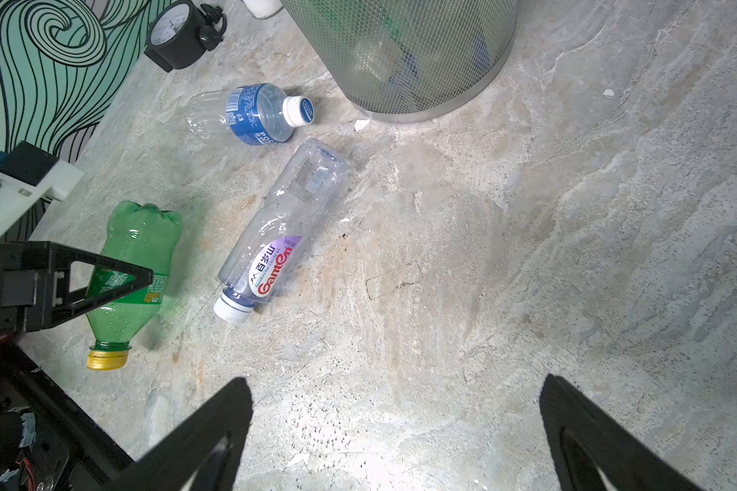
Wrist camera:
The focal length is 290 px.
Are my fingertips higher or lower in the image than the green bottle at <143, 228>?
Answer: Lower
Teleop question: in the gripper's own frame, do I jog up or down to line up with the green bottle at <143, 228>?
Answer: Down
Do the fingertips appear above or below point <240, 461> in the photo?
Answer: Above
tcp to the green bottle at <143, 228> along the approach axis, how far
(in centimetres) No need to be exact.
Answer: ~23 cm
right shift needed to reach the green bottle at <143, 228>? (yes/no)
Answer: No
